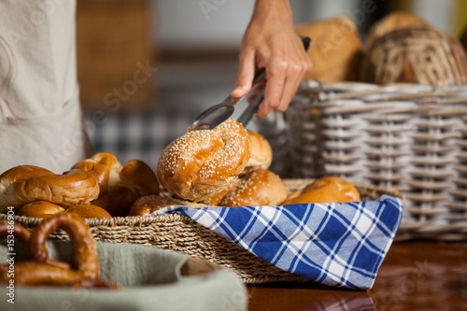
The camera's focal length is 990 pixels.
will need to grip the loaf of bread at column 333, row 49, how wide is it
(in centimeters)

Approximately 10.5 cm

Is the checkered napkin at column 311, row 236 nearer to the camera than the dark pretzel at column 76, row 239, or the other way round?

The dark pretzel

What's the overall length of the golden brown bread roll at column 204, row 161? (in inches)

Approximately 4.5 in

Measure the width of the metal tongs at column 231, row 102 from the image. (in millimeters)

Approximately 41 mm

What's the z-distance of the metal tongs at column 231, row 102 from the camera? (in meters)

Approximately 1.268 m

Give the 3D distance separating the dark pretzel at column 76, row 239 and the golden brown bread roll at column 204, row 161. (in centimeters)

Approximately 24.8 cm

